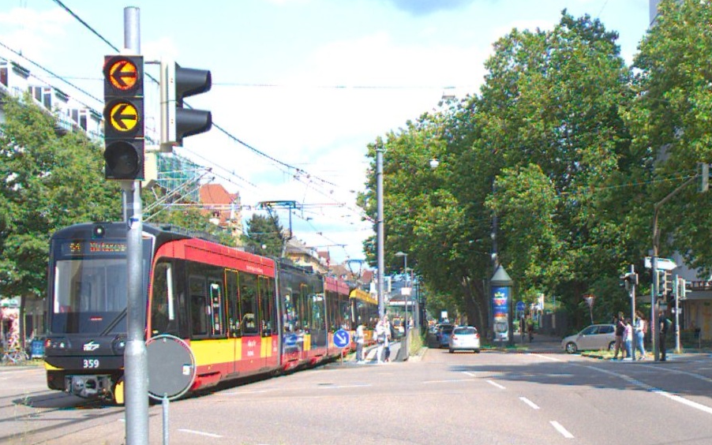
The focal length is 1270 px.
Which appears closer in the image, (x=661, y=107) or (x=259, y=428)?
(x=259, y=428)

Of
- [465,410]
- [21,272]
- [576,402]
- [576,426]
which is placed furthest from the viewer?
[21,272]

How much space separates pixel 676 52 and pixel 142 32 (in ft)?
178

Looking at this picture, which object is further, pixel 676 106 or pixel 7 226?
pixel 7 226

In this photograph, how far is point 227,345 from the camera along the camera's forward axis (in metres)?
29.6

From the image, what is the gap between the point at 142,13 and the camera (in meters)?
9.03

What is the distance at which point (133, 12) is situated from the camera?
29.4ft

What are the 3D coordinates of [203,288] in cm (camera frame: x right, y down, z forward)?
(-326, 136, 2759)

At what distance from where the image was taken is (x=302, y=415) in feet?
70.4

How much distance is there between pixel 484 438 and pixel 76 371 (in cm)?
1038

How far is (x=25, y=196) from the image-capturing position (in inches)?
2641

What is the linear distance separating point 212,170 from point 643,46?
24.3 meters

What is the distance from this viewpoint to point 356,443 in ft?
53.2

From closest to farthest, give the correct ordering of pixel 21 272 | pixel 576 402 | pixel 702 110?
1. pixel 576 402
2. pixel 702 110
3. pixel 21 272

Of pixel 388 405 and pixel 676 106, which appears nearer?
pixel 388 405

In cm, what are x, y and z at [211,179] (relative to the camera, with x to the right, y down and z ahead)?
(-565, -159, 5098)

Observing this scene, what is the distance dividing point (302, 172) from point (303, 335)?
7.75m

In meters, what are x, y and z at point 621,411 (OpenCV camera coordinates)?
(4.66, 3.16, 22.01)

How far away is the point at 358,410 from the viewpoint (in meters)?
22.5

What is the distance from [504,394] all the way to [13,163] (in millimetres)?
49981

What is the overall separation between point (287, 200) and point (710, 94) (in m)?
25.2

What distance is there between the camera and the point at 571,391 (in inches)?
1079

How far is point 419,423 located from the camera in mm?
19935
